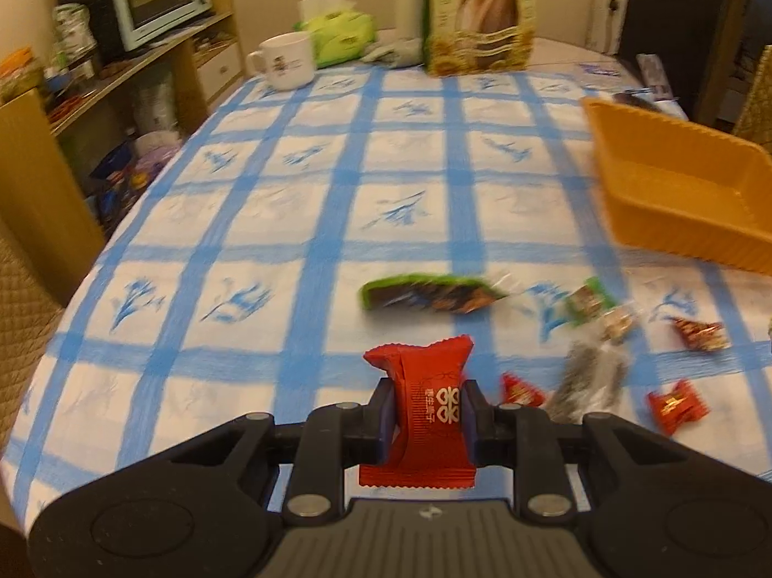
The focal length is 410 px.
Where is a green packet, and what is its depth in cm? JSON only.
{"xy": [430, 295], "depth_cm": 28.1}
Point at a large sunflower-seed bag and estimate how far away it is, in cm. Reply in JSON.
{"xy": [479, 12], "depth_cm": 53.2}
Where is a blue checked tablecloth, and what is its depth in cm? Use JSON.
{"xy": [330, 204], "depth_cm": 38.1}
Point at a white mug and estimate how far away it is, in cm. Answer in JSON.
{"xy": [283, 61], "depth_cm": 54.1}
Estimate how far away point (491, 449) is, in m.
0.10
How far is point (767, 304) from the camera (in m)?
0.30
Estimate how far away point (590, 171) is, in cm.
42.9
